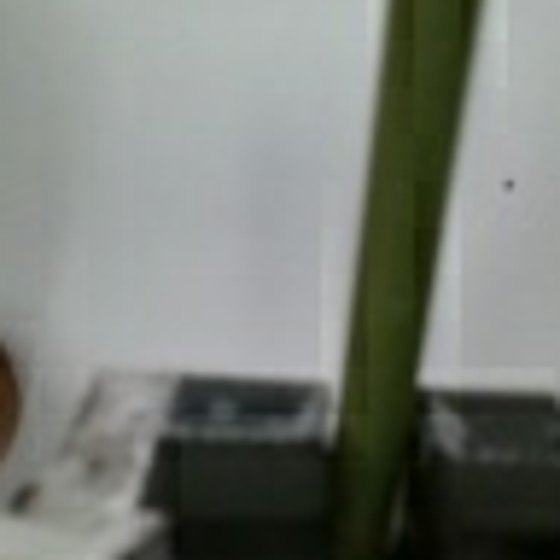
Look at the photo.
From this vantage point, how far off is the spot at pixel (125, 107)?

29.8 cm

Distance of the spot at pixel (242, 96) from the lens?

29.5 cm

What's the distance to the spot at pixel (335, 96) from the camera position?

29.3 cm

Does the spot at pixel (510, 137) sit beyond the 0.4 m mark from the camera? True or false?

False

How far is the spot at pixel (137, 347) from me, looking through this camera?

32.2 cm

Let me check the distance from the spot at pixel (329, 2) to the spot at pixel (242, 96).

4.0 cm

